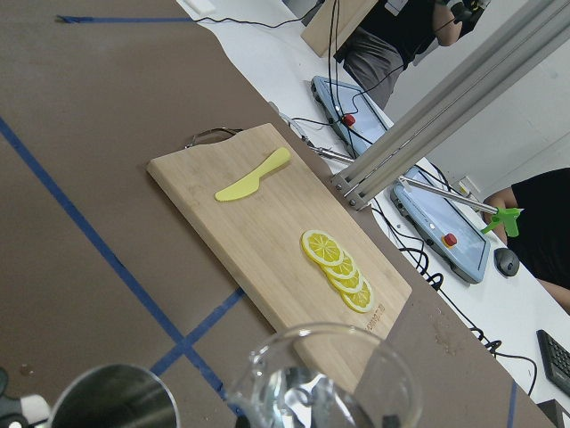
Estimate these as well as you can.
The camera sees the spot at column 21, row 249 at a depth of 0.332 m.
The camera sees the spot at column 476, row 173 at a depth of 2.394 m.
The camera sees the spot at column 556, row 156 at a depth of 2.171 m.
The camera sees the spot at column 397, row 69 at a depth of 1.473 m.
